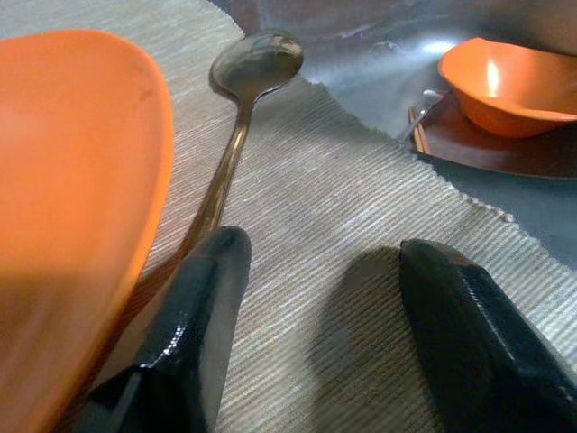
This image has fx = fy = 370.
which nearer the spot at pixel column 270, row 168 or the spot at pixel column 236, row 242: the spot at pixel column 236, row 242
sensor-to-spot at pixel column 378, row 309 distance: 4.0 in
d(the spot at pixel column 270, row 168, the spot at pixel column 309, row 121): 1.2 in
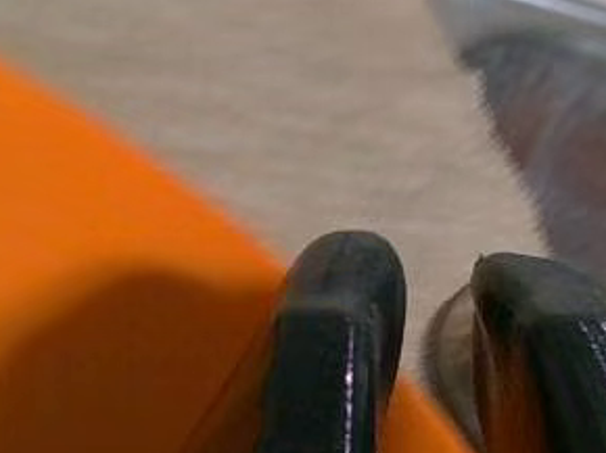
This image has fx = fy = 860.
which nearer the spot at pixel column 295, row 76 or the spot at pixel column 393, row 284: the spot at pixel column 393, row 284
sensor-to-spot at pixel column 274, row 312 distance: 3.1 in
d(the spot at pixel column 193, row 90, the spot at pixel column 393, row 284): 5.2 in
